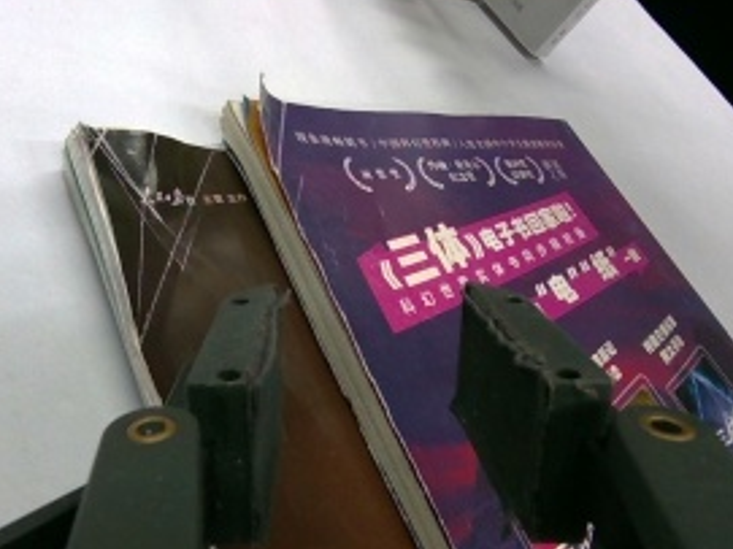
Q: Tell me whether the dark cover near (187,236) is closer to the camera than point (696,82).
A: yes
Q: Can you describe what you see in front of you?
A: My open dark gripper jaws are above two magazines or paperback books, one with a brown cover and one with a purple cover, lying on a white surface.
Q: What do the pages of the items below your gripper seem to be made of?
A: Paper.
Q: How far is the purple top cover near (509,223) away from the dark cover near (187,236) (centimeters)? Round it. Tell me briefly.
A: About 12 cm.
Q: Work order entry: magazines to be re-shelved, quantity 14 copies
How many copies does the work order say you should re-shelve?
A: The work order says 14 copies should be re-shelved.
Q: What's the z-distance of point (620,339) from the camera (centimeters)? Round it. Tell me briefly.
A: About 21 cm from the camera.
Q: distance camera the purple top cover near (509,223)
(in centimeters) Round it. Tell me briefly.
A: The purple top cover near (509,223) sits about 22 cm away.
